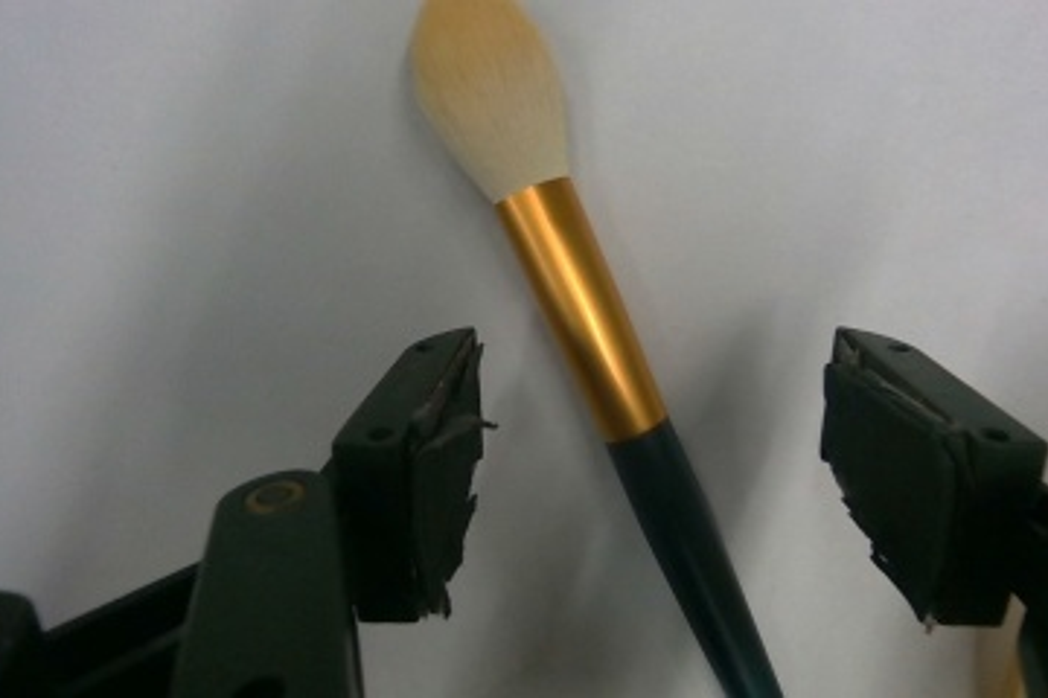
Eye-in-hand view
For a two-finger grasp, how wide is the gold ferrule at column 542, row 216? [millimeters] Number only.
13

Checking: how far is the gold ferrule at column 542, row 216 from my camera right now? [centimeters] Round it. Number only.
11

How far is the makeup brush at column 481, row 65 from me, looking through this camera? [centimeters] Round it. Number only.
10

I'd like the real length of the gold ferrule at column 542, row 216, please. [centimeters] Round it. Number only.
5

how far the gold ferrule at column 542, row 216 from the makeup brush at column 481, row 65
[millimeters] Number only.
26

